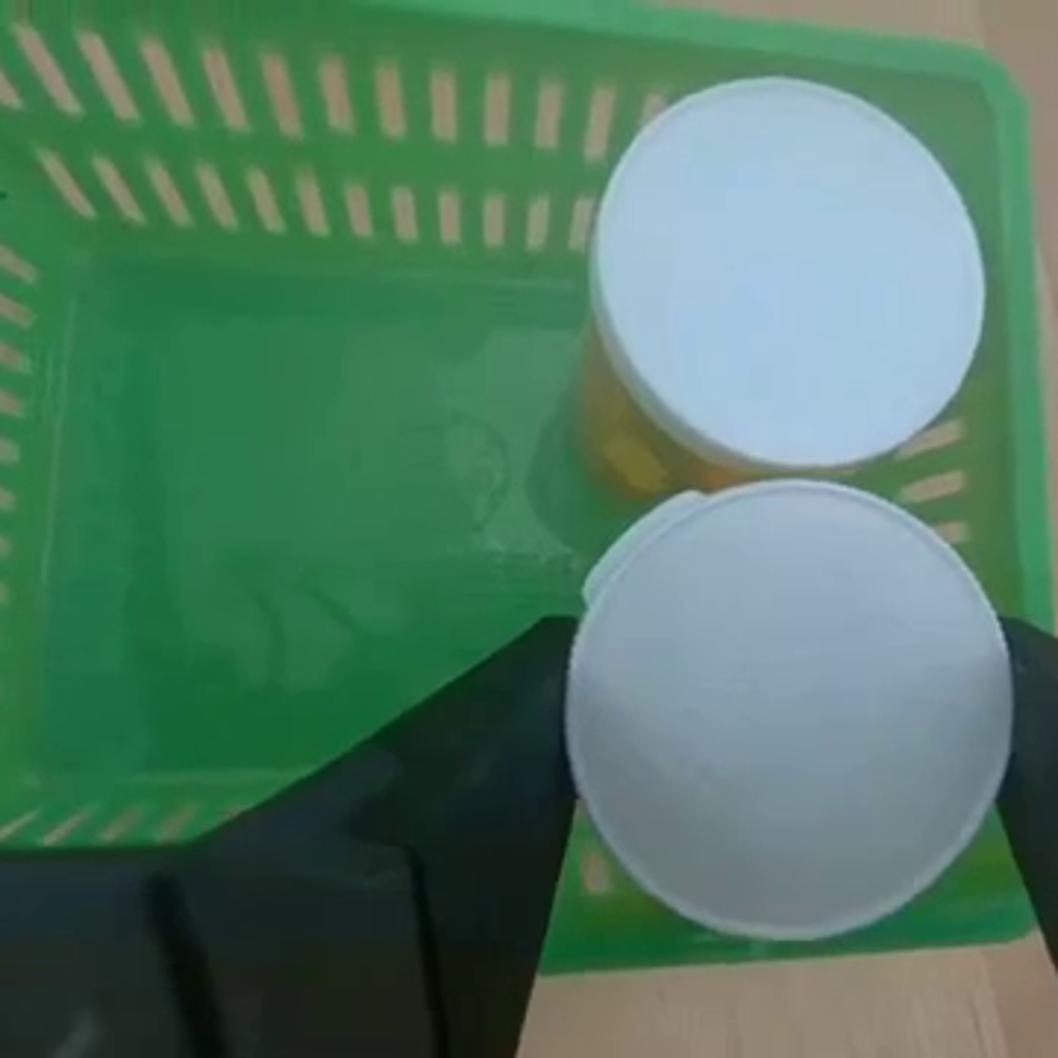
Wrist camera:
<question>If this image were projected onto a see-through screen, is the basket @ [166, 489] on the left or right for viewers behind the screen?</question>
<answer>right</answer>
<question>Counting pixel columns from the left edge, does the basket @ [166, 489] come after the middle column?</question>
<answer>no</answer>
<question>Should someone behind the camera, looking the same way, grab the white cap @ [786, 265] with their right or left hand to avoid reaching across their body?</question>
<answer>right</answer>
